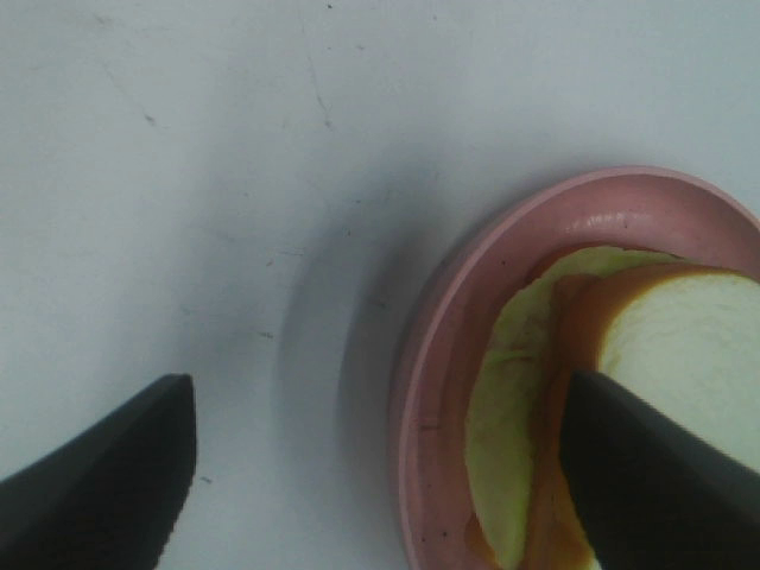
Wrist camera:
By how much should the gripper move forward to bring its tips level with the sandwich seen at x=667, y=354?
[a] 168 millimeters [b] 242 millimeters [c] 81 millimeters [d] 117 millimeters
c
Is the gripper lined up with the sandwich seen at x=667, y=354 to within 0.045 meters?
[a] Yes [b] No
b
